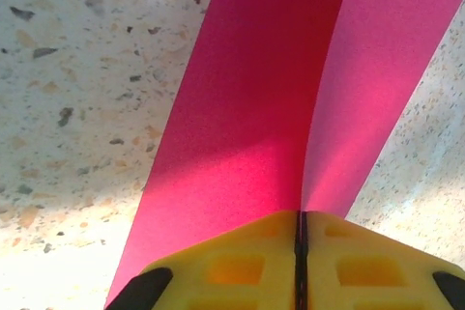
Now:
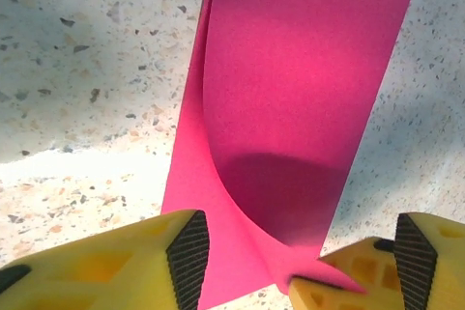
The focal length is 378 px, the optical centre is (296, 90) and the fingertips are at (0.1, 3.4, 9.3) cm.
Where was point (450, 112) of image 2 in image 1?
out of view
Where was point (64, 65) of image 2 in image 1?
[18, 76]
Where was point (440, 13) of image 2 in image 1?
out of view
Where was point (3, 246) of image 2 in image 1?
out of view
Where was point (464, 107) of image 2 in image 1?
out of view
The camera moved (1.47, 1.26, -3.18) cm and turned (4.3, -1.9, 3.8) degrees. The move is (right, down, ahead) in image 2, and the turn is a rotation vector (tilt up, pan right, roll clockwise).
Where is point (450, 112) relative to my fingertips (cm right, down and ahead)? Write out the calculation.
Match in image 1: out of view, so can't triangulate
Depth by eye: about 24.4 cm
Right of the camera = (x - centre x) * depth / focal length = (450 - 296) * 24.4 / 378 = 9.9 cm
Down from the camera = (y - centre y) * depth / focal length = (112 - 90) * 24.4 / 378 = 1.4 cm
From the fingertips = (right, down, depth) - fingertips = (9.9, 1.4, 24.4) - (0.1, 3.4, 9.3) = (9.8, -2.0, 15.1) cm
Would the fingertips close on that exact spot? no
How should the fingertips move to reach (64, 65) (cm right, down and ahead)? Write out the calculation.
Match in image 1: (18, 76)
Lens distortion: small
Corrected for the turn = (18, 76) rotated by (-4.3, 1.9, -3.8) degrees = (37, 122)
Shift in y = 122 - 65 = 57 px
Pixels from centre = 122 - 90 = 32 px
Depth = (focal length * move down - pixels from centre * move ahead) / shift = (378 * 1.26 - 32 * (-3.18)) / 57 = (476.28 - (-101.76)) / 57 = 578.04 / 57 = 10.1 cm
Right of the camera = (x - centre x) * depth / focal length = (64 - 296) * 10.1 / 378 = -6.2 cm
Down from the camera = (y - centre y) * depth / focal length = (65 - 90) * 10.1 / 378 = -0.7 cm
From the fingertips = (right, down, depth) - fingertips = (-6.2, -0.7, 10.1) - (0.1, 3.4, 9.3) = (-6.3, -4.1, 0.8) cm
Would the fingertips close on that exact spot? no
